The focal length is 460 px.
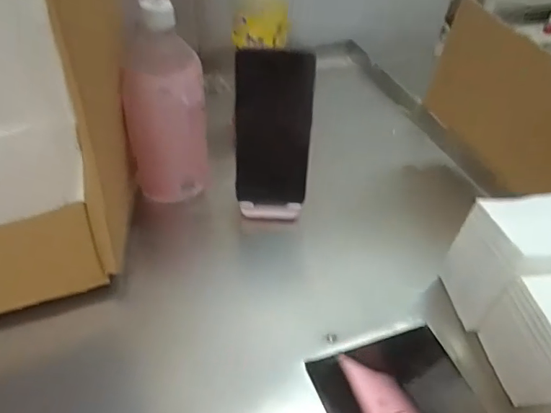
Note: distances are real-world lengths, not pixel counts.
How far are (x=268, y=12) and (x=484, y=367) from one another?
16.50 inches

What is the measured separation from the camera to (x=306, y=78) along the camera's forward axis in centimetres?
44.1

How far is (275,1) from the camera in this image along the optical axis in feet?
1.668

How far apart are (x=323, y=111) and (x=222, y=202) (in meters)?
0.215

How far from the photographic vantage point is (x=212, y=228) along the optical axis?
1.899 ft

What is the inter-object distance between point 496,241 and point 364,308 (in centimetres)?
32.4

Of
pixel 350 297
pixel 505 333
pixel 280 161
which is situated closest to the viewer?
pixel 505 333

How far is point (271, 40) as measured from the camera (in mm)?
524

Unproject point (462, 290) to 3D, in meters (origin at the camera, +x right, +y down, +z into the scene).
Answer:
(0.171, 0.078, 0.413)

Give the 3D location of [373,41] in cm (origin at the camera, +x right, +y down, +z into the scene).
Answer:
(16.8, -28.3, 80.1)

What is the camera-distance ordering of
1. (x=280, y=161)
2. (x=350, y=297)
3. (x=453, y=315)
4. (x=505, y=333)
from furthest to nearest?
(x=350, y=297)
(x=280, y=161)
(x=453, y=315)
(x=505, y=333)

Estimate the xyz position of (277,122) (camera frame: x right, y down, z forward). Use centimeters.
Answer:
(0.2, -8.3, 46.3)

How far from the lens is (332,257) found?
0.679 meters

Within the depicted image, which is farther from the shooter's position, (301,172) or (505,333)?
(301,172)

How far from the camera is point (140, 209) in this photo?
517 mm

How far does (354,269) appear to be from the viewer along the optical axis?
67.1cm

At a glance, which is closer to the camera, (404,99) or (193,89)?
(193,89)

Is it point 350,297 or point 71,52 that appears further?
point 350,297

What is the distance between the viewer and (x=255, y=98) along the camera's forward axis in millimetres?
451

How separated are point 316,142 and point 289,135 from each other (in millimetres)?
214

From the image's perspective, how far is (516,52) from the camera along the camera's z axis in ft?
1.585

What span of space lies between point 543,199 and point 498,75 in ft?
0.608

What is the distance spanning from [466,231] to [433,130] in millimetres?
274
